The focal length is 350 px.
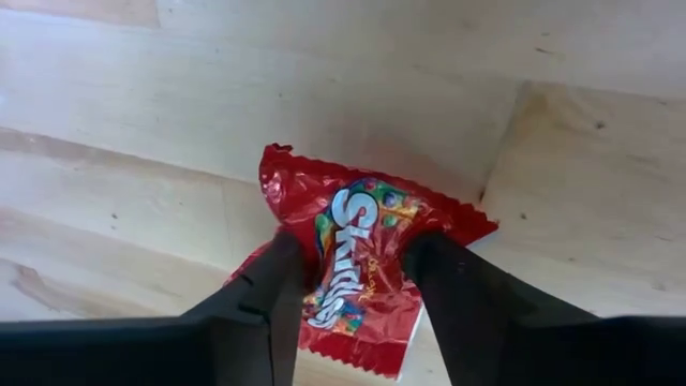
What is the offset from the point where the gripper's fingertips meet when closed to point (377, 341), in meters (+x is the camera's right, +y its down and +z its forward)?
(0.001, 0.029, 0.001)

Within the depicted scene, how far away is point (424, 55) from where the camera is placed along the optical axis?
0.09m

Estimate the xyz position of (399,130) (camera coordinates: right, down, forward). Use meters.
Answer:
(0.017, -0.018, 0.105)

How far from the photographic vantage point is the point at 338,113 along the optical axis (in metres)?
0.11

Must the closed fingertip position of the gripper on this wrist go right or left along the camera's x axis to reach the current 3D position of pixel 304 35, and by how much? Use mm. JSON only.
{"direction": "left", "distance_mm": 21}

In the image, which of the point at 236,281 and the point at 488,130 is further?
the point at 488,130

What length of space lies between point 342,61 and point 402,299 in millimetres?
73

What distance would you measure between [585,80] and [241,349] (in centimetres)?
9.9

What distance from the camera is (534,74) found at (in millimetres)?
90

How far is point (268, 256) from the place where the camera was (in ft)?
0.28

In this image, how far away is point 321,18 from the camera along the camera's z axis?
3.79 inches

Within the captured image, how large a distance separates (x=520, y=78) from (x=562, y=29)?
14 millimetres

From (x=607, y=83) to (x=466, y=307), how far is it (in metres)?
0.07

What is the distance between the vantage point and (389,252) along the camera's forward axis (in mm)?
99

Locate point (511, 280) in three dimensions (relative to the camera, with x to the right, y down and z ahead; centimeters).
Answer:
(3.5, 1.9, 7.2)

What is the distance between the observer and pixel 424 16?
0.09 meters

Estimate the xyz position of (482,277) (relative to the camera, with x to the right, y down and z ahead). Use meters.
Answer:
(0.030, 0.018, 0.073)

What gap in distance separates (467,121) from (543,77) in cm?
2.1

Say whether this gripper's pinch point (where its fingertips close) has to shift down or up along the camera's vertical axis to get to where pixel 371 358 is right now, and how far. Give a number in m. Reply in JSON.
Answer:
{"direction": "down", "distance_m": 0.036}

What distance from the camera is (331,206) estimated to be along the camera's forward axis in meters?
0.10

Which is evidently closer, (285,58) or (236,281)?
(236,281)

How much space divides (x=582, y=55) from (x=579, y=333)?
0.07 m

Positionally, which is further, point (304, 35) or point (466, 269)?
point (304, 35)

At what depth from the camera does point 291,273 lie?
8.0 cm

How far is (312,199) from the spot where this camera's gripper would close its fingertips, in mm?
28
